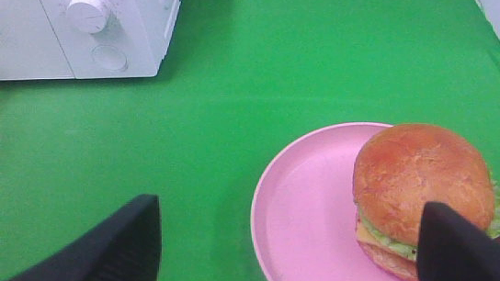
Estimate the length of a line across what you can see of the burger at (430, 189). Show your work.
True span: about 11.2 cm
Endpoints: (356, 231), (484, 159)
Span in pixels = sqrt((484 - 356)^2 + (231 - 159)^2) = 147 px
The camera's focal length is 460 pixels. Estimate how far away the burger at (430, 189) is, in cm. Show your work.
Depth = focal length * true span / span in pixels = 460 * 11.2 / 147 = 35.0 cm
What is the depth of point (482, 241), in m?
0.097
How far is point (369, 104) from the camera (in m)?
0.518
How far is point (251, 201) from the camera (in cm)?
42.4
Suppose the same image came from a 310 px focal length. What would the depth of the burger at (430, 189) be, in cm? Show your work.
Depth = focal length * true span / span in pixels = 310 * 11.2 / 147 = 23.6 cm
